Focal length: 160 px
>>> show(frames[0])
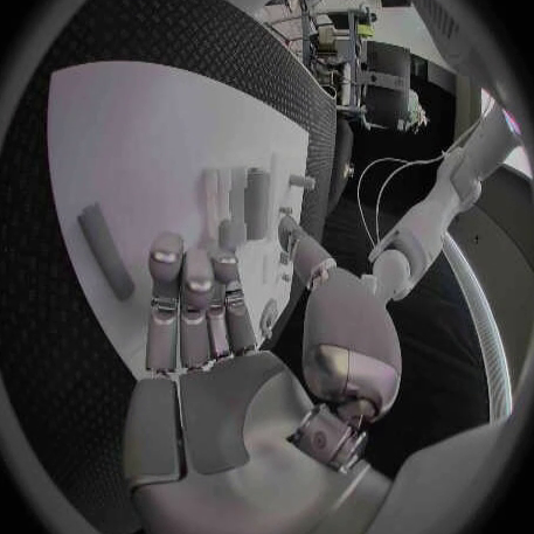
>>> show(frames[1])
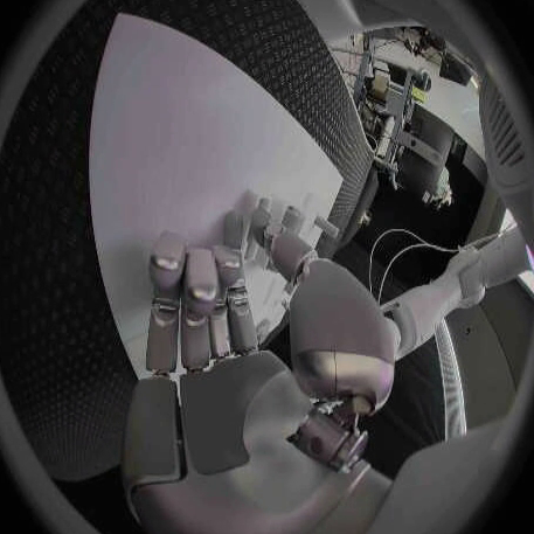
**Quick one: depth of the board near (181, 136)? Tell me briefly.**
The board near (181, 136) is at a depth of 6.6 centimetres.

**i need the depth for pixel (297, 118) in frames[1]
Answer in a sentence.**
The image puts pixel (297, 118) in frames[1] at a depth of 12.6 centimetres.

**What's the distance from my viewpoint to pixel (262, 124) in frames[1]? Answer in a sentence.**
Seen from the camera, pixel (262, 124) in frames[1] lies at a depth of 9.9 centimetres.

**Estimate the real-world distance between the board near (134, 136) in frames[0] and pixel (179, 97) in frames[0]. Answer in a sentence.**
The distance from the board near (134, 136) in frames[0] to pixel (179, 97) in frames[0] is 3.9 centimetres.

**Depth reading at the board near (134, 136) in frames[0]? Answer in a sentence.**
From where the picture was taken, the board near (134, 136) in frames[0] is about 6.2 centimetres away.

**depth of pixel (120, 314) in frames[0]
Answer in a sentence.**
Pixel (120, 314) in frames[0] has a depth from the camera of 8.1 centimetres.

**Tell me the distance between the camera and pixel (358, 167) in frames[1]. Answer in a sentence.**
Relative to the camera, pixel (358, 167) in frames[1] sits at a depth of 37.9 centimetres.

